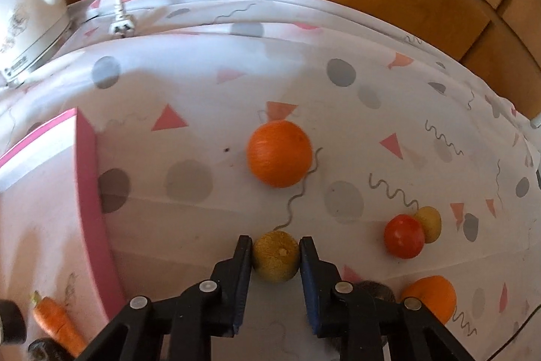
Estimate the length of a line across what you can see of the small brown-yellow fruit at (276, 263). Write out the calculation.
Physical size ≈ 2.8 cm
Edges: (275, 228), (277, 283)
Apparent size = √((277 - 275)² + (283 - 228)²) = 55 px
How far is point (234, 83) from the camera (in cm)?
17.7
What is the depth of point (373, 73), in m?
0.203
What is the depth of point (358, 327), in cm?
5.3
